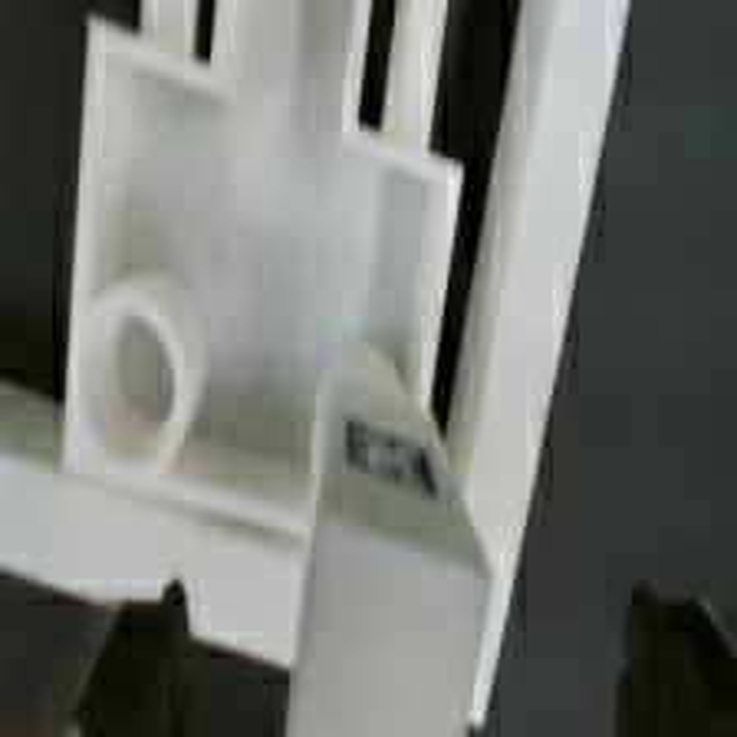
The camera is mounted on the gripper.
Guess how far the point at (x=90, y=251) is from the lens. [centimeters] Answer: About 15 centimeters
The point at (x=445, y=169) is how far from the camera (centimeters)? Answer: About 15 centimeters
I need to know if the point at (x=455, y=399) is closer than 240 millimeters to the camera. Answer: Yes
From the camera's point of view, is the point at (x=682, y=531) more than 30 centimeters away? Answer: No
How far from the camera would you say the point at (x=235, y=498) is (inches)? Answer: About 6 inches
